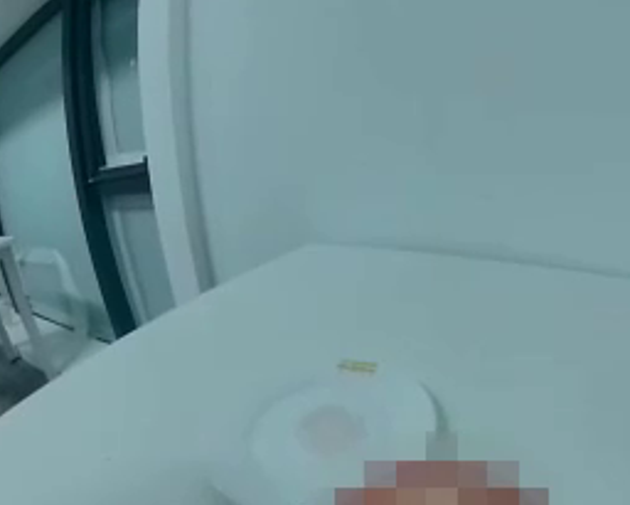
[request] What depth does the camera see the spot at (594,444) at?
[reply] Depth: 171 mm.
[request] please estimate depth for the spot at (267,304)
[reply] 472 mm or so.
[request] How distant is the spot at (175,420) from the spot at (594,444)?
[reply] Approximately 310 mm.
